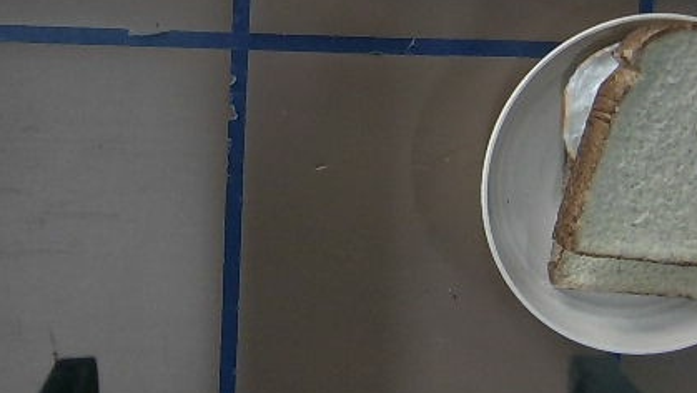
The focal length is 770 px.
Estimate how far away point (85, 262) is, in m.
0.455
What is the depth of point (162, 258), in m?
0.457
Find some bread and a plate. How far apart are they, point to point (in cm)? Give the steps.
Bread: pixel (671, 139), depth ≈ 42.2 cm
Plate: pixel (523, 159), depth ≈ 46.0 cm
Offset across the image ≈ 7.0 cm
Depth offset = 46.0 − 42.2 = 3.8 cm
Distance = √(offset across the image² + depth offset²) = √(7.0² + 3.8²) = 8.0 cm
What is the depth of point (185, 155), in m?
0.452
